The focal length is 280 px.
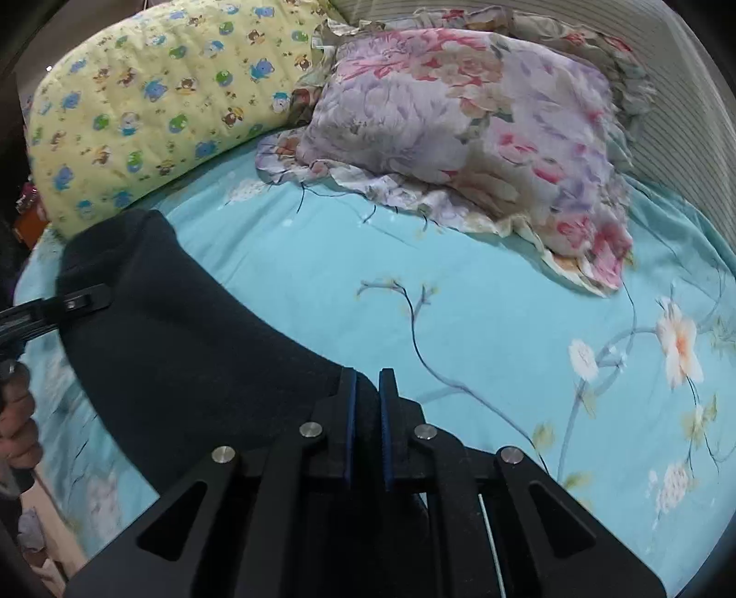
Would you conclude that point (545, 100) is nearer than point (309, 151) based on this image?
Yes

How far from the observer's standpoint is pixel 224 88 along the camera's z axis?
25.7 cm

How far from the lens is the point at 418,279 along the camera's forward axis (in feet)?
0.72

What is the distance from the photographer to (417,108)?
0.760ft

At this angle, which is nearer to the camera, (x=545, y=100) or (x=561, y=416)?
(x=561, y=416)

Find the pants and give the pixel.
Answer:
[184, 345]

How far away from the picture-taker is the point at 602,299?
0.20 m

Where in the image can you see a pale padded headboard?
[681, 115]

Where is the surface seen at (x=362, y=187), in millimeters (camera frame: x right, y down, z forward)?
(-4, -123, 284)

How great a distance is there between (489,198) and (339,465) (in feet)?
0.85

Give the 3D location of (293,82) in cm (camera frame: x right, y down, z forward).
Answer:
(-10.1, -31.0, 29.9)

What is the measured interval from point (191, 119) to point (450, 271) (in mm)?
362

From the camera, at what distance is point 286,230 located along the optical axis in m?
0.27

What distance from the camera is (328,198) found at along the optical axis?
28.8 cm

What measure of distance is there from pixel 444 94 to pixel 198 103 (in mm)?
300

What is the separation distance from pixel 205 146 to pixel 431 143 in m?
0.29

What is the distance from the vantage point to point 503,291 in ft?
0.68

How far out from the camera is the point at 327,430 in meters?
0.08

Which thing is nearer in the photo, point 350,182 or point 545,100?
point 545,100
